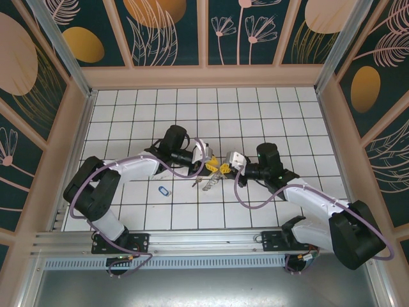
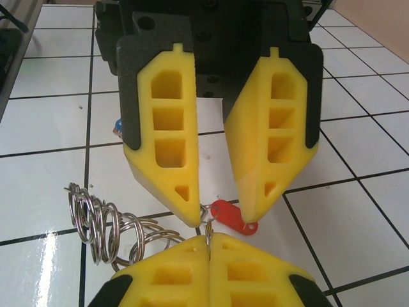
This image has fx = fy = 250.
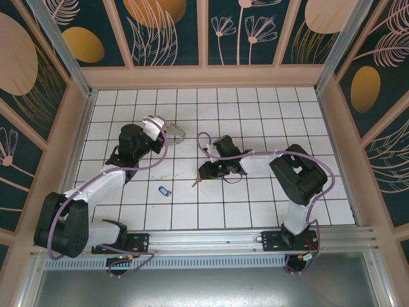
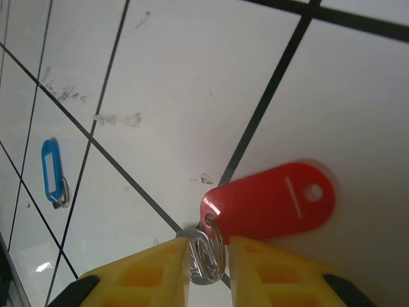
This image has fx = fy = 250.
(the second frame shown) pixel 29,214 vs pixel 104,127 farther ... pixel 104,127
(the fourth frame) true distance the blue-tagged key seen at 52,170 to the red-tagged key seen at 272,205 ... 18 centimetres
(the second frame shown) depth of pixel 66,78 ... 36 centimetres
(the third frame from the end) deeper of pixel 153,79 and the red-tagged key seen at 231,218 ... the red-tagged key seen at 231,218
